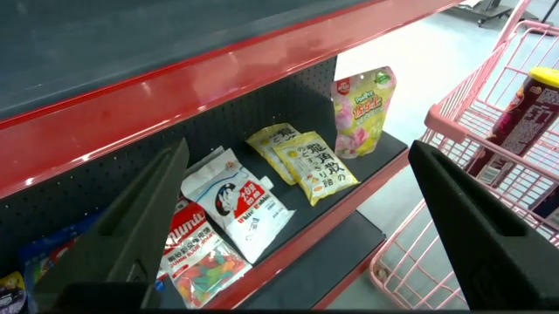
Operator: For my depth test, please say which of the surface at <380, 54> and the surface at <244, 249> is the farther object.
Robot: The surface at <380, 54>.
Operator: What's the z-distance of the surface at <40, 173> from the camera? Answer in cm.
Robot: 18.4 centimetres.
Operator: How far is the surface at <40, 173> located from the surface at <424, 245>? Answer in cm.
Robot: 114.1 centimetres.
Operator: Where along the depth axis is the surface at <221, 296>, counting from the camera? Answer in cm.
Robot: 49.2 centimetres.
Operator: Camera-wise, the surface at <296, 226> or the surface at <424, 245>, which is closer?
Robot: The surface at <296, 226>.
Operator: What is the distance between the surface at <221, 296> and the surface at <440, 35>, measured point to point? Answer in cm.
Robot: 297.2 centimetres.
Operator: Looking at this photo, what's the depth of the surface at <440, 35>? Answer in cm.
Robot: 257.2 centimetres.
Operator: If you stretched a string from the surface at <244, 249> straight to the surface at <380, 54>, how long would it be? Answer in cm.
Robot: 227.9 centimetres.
